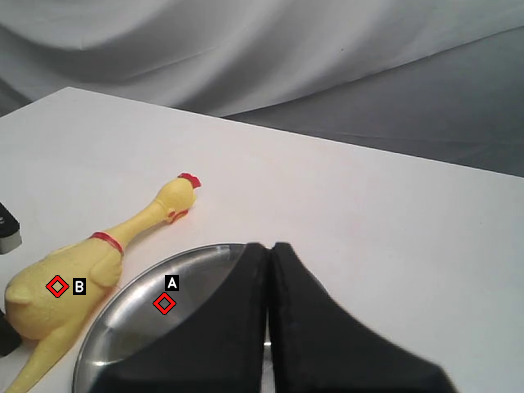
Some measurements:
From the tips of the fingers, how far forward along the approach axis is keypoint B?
9.8 inches
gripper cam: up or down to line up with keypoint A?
down
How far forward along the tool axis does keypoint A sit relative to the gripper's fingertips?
11.3 inches
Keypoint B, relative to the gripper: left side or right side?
left
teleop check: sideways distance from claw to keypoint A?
4.3 inches to the left
